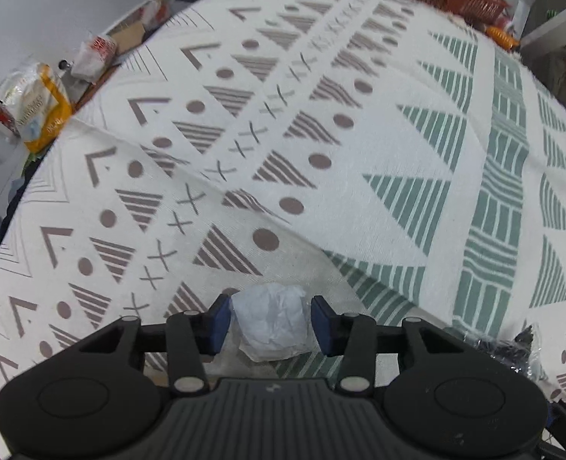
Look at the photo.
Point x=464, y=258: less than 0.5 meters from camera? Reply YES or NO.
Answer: YES
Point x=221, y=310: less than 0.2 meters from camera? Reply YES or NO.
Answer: YES
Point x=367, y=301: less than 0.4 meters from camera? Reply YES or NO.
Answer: YES
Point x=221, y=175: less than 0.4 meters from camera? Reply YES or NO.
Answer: YES
